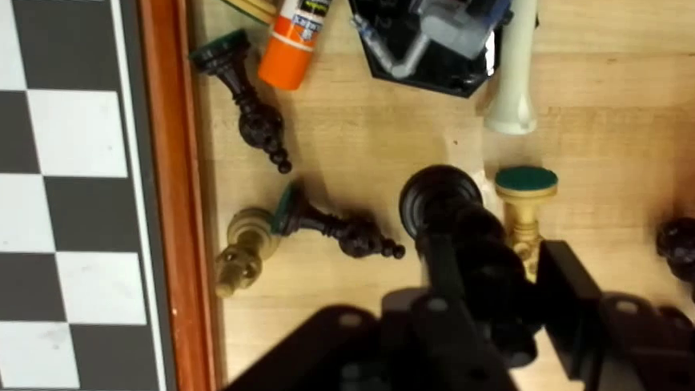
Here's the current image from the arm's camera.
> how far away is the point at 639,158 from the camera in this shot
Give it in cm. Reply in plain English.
From the lens, the point at 639,158 is about 29.0 centimetres away.
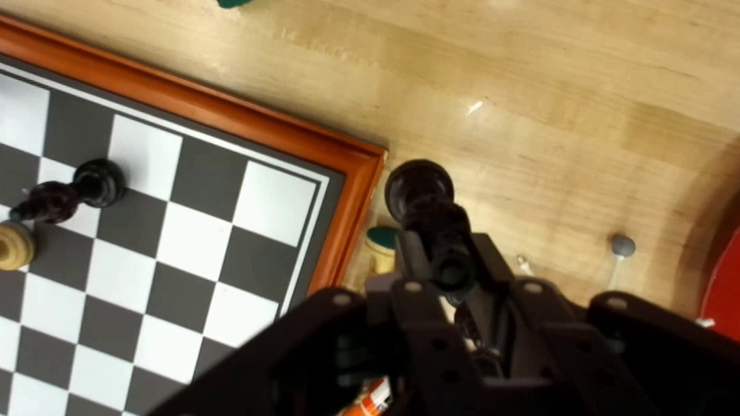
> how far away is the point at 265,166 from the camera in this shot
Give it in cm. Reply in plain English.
From the lens, the point at 265,166 is about 27.0 centimetres away.
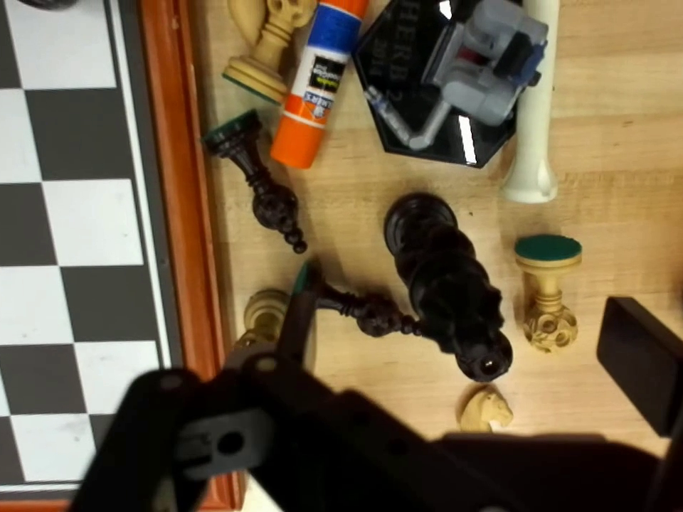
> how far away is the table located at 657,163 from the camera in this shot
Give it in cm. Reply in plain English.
From the lens, the table located at 657,163 is about 24.5 centimetres away.
